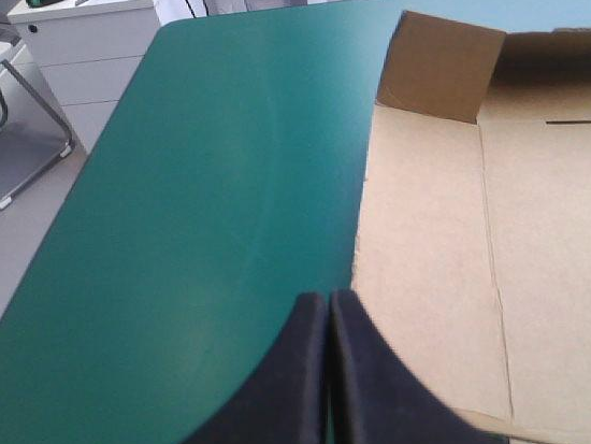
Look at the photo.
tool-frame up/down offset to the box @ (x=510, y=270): 118 mm down
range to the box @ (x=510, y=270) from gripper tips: 298 mm
